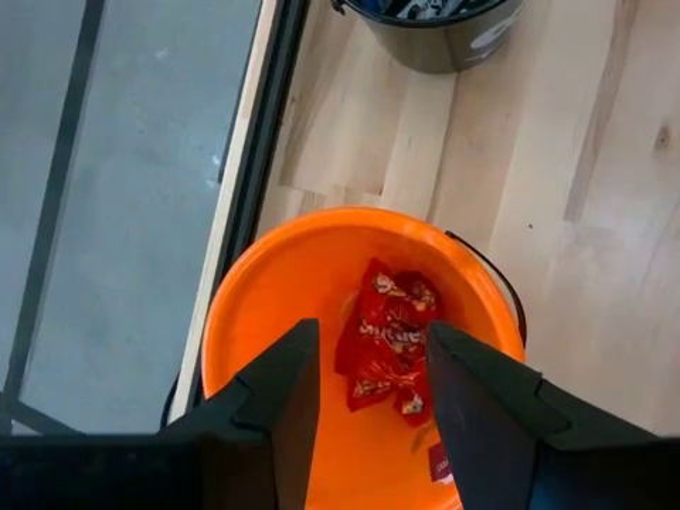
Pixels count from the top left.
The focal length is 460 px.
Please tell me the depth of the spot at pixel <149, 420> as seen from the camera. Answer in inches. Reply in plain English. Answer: From the viewpoint of this photo, the spot at pixel <149, 420> is 55in away.
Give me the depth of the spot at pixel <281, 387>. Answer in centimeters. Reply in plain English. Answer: Seen from the camera, the spot at pixel <281, 387> lies at a depth of 7cm.
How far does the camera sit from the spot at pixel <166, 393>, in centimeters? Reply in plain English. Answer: The distance from the camera to the spot at pixel <166, 393> is 138cm.
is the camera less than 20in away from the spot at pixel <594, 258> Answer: yes
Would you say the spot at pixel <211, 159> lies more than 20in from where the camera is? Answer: yes
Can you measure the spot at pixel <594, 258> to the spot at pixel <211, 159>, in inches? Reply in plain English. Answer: In the real scene, the spot at pixel <594, 258> and the spot at pixel <211, 159> are separated by 47in, point to point.
